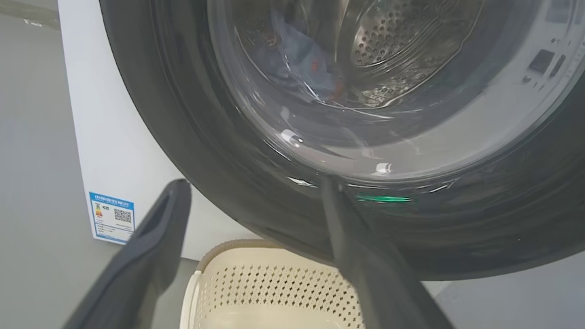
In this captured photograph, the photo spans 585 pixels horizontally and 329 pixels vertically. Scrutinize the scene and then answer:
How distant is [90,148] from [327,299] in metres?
0.408

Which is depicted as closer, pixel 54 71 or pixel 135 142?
pixel 135 142

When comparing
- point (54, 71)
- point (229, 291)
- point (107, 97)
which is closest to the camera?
point (107, 97)

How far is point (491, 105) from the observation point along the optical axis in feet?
1.204

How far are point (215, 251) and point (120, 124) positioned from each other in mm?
199

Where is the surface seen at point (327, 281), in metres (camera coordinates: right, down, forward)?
(0.052, 0.173, 0.524)

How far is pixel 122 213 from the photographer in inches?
18.82

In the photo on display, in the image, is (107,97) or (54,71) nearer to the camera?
(107,97)

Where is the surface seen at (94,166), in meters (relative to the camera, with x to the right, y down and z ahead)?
(-0.260, 0.005, 0.419)

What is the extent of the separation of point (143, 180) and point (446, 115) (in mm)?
379

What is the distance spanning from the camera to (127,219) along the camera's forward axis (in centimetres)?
48.8

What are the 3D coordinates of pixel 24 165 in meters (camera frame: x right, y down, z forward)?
(-0.522, 0.005, 0.604)

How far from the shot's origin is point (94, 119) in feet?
1.215

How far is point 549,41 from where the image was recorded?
32.0 centimetres

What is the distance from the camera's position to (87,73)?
0.335 meters

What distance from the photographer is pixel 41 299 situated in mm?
454

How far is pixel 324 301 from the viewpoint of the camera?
0.549 metres

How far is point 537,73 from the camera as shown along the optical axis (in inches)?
13.39

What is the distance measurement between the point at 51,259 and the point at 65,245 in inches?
1.10

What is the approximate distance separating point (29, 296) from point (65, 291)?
4.6cm

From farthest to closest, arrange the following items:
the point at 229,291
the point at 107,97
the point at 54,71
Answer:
the point at 54,71 → the point at 229,291 → the point at 107,97

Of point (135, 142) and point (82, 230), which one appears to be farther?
point (82, 230)

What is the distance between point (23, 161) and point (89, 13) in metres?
0.481
